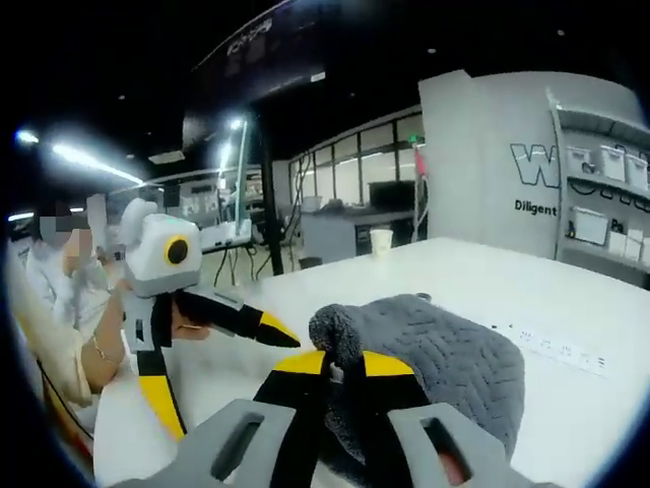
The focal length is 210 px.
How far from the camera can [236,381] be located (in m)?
0.210

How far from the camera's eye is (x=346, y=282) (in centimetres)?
51.3

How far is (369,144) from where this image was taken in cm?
394.4

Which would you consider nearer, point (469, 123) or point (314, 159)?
point (469, 123)

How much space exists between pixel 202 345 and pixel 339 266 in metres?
0.434

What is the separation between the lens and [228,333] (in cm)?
20.8

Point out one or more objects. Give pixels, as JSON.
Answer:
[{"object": "printed strip", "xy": [554, 344]}, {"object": "towel", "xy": [447, 361]}]

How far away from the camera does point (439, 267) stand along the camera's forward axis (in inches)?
22.12

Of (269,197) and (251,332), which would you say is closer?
(251,332)

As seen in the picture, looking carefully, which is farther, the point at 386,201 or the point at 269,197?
the point at 386,201

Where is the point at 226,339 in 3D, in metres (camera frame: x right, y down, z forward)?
(-0.177, 0.136, 0.294)

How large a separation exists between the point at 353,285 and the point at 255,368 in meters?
0.302

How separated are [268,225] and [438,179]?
2.410 meters

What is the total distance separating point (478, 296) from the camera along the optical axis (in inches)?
14.85

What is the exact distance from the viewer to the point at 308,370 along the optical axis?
86 mm

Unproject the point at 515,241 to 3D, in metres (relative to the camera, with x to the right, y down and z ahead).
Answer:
(1.986, -0.141, 1.794)

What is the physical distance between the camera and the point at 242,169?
0.385 m

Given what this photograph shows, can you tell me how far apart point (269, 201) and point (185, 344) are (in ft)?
1.436
